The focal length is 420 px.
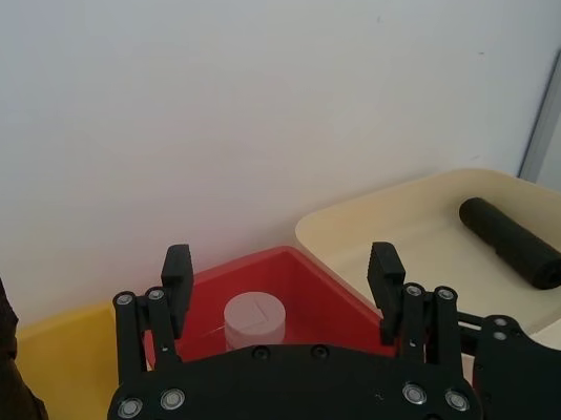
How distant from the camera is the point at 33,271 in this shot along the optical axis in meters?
0.335

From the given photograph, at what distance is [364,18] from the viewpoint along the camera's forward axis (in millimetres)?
439

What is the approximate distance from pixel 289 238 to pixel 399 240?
0.184 metres

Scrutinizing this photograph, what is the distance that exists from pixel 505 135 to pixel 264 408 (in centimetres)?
79.1

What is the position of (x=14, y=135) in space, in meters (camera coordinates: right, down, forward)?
(-0.192, -0.054, 0.291)

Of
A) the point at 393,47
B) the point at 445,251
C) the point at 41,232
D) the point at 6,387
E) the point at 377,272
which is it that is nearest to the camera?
the point at 377,272

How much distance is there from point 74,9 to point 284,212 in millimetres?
290

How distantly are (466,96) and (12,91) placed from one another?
0.577 m

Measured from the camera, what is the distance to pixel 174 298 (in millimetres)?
154

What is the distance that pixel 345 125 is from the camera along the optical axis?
48.9cm

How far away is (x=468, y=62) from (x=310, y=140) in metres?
0.285

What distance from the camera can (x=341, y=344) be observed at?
0.398m

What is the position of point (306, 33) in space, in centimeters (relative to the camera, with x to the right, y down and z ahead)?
(2.5, -17.1, 40.3)

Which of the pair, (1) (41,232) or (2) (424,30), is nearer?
(1) (41,232)

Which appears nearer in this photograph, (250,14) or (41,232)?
(41,232)

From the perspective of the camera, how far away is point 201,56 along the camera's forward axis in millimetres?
350

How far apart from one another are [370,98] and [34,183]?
14.43 inches

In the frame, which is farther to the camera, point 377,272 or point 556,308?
point 556,308

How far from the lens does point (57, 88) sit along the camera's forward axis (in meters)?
0.296

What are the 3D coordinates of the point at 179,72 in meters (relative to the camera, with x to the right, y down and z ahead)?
(-0.085, -0.114, 0.345)

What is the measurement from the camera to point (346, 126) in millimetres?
491

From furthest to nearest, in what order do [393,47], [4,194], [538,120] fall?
[538,120] → [393,47] → [4,194]

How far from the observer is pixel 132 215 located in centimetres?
37.1
